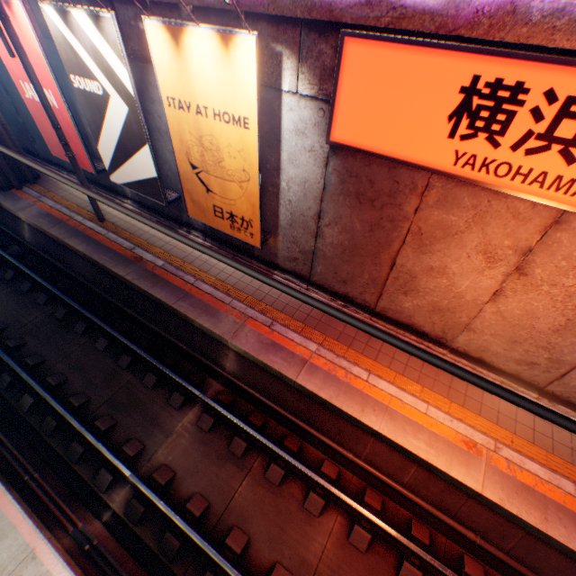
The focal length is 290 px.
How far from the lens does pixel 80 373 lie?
7.78 m

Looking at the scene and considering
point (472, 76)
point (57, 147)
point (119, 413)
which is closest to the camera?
point (472, 76)

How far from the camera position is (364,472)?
21.9 feet

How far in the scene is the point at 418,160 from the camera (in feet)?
16.2

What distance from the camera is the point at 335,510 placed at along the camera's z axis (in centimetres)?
602

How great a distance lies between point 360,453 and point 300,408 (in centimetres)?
166

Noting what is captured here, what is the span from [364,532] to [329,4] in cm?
916

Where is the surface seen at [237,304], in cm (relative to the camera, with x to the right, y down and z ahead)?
(-143, 47, 811)

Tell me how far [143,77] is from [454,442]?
36.3 ft

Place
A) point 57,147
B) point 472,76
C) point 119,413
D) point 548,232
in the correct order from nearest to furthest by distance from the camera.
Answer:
point 472,76
point 548,232
point 119,413
point 57,147

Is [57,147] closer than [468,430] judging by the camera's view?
No

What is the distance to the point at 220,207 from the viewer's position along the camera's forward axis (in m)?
7.64

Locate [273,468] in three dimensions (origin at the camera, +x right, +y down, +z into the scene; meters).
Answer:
(-0.33, 3.99, 6.37)

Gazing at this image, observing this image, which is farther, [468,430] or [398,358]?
[398,358]

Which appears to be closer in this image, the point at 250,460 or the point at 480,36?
the point at 480,36

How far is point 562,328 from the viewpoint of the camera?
215 inches

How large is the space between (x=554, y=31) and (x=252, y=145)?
461 cm

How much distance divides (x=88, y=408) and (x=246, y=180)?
6797mm

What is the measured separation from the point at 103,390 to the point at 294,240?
6388 mm

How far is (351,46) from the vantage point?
4473 millimetres

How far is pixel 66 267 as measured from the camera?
1013 cm

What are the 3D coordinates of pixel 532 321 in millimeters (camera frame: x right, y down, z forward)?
(4842, 669, 5707)

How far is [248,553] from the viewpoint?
5.50 metres
